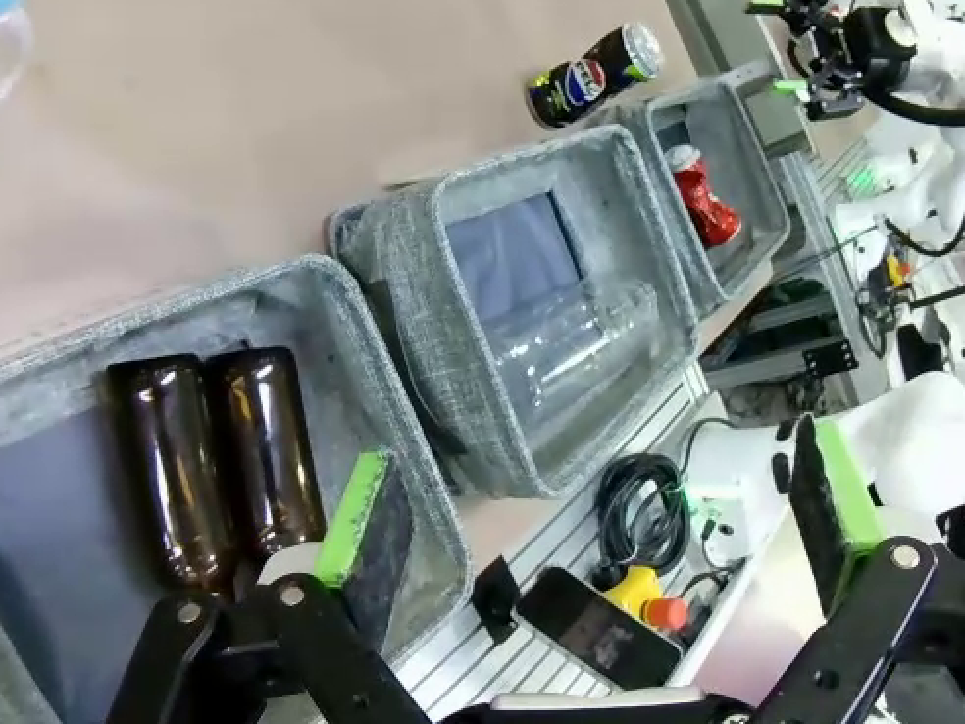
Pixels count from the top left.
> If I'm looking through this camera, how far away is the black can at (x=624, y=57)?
61.2 cm
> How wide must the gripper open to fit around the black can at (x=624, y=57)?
4.7 cm
